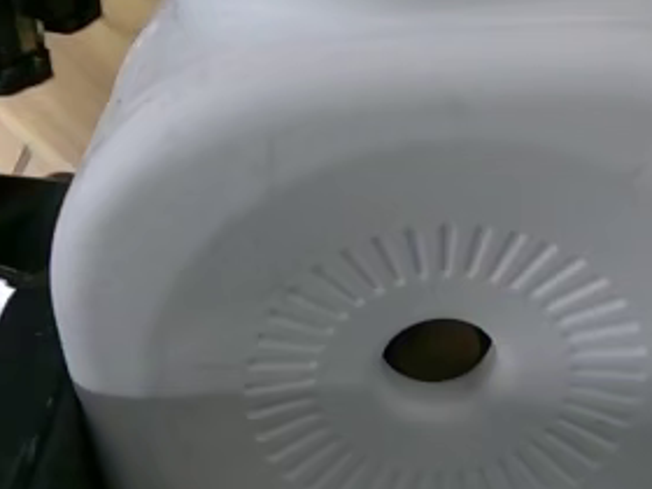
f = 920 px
what is distance of the spot at pixel x=587, y=359 to the camera
Report lengths in metres. Leave out the unit. 0.067
what is distance of the small white rounded plastic heater at x=436, y=301 to the camera
Report lengths in metres. Leave out the unit. 0.066
what is distance of the spot at pixel x=117, y=215 to the camera
Report lengths in metres. Leave out the unit. 0.061
